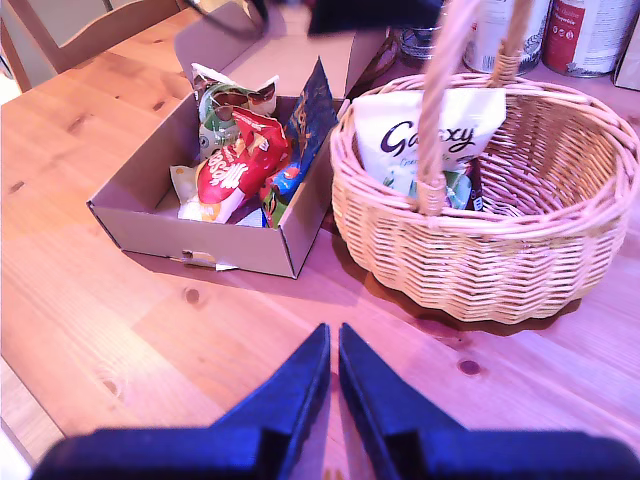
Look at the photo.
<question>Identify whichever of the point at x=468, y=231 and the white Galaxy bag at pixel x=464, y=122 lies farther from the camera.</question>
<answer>The white Galaxy bag at pixel x=464, y=122</answer>
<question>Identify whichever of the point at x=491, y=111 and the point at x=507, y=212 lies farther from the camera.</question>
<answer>The point at x=507, y=212</answer>
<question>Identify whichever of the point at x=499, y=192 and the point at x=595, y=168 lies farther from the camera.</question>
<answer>The point at x=499, y=192</answer>
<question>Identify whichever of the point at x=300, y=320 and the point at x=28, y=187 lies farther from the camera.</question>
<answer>The point at x=28, y=187</answer>
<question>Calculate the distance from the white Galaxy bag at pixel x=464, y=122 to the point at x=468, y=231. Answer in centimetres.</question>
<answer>12.5 centimetres</answer>
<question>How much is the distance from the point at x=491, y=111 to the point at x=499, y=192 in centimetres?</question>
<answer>9.6 centimetres</answer>
